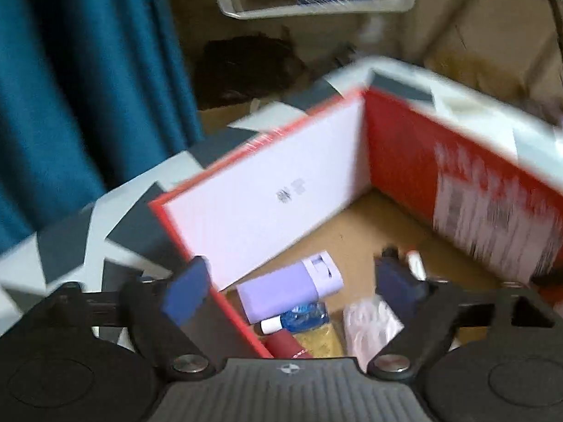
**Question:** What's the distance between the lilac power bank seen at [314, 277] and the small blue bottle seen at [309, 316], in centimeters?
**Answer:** 3.4

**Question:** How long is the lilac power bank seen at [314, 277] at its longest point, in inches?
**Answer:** 3.3

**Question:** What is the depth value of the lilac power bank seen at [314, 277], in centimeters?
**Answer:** 27.6

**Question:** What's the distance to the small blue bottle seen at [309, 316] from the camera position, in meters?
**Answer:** 0.259

